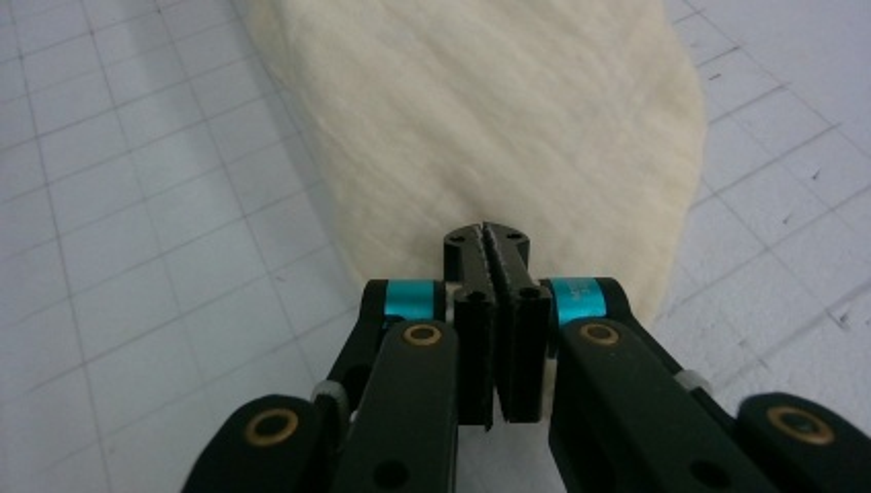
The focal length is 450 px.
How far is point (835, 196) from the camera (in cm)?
12.4
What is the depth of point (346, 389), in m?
0.067
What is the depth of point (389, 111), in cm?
12.0
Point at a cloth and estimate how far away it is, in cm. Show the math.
Location: (506, 111)
Edge pixels: (317, 162), (701, 162)
Size in the image = 701 - 317 = 384 px
True size ~ 11.2 cm
Distance from the camera = focal length * true size / size in the image = 450 * 11.2 / 384 = 13.1 cm
